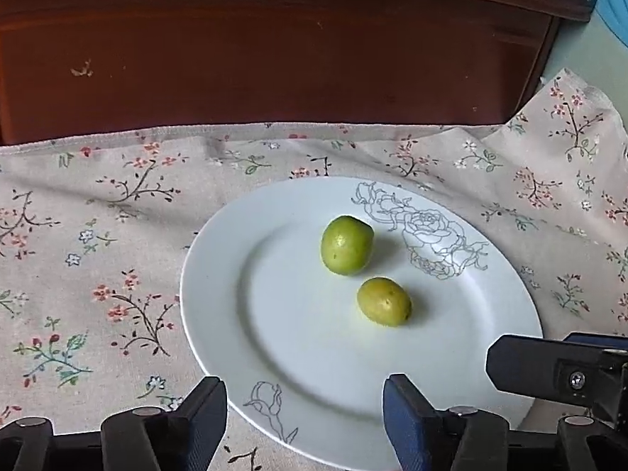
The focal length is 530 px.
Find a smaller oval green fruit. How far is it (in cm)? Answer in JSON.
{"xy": [384, 301], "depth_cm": 27.3}
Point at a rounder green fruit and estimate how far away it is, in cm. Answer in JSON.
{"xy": [347, 244], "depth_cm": 29.2}
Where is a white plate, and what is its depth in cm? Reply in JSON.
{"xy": [306, 374], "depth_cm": 25.4}
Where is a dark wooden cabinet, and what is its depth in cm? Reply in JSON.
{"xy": [263, 47], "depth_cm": 33.5}
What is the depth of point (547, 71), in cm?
43.5
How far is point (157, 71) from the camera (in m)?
0.322
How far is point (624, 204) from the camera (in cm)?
35.9
